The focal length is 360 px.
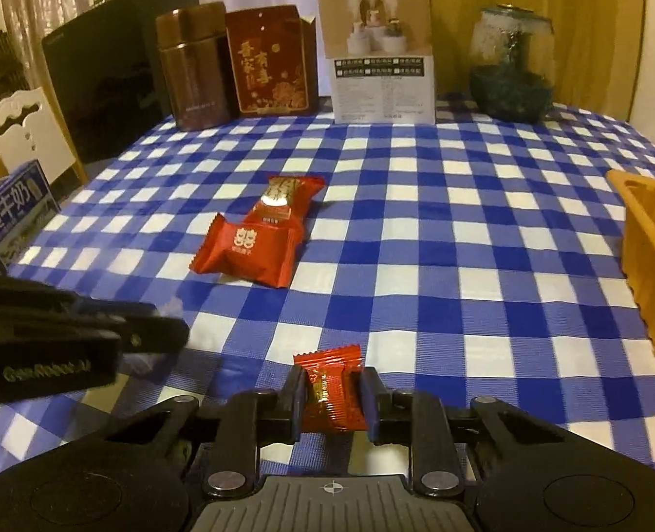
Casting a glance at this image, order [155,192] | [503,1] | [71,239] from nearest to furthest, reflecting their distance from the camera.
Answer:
1. [71,239]
2. [155,192]
3. [503,1]

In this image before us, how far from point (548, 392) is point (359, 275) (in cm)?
13.8

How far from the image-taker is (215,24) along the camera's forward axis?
0.419 m

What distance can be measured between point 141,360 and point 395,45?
0.412 meters

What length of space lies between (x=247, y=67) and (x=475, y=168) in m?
0.336

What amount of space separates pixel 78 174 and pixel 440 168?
1.469m

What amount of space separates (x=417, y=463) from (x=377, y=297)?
16.4 centimetres

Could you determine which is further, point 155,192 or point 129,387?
point 155,192

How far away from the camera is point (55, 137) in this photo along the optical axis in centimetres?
103.9

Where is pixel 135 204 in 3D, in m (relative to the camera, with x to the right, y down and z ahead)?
(-0.207, -0.069, 0.351)

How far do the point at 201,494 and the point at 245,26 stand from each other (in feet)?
1.699

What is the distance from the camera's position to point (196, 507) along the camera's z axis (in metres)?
0.048

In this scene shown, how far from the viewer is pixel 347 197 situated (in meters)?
0.313

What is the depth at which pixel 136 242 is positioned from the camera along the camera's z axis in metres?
0.295

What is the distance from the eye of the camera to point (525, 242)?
0.808ft

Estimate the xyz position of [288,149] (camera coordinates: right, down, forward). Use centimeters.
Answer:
(-4.5, -13.4, 40.4)

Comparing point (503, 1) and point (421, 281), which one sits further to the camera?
point (503, 1)

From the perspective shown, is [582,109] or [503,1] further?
[582,109]

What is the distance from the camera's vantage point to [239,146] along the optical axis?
429 mm

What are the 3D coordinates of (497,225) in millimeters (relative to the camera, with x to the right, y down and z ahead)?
(133, -33, 264)

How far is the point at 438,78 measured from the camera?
1.669 feet

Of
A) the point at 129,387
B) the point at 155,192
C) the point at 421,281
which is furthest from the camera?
the point at 155,192

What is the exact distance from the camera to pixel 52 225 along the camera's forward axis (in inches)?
13.48
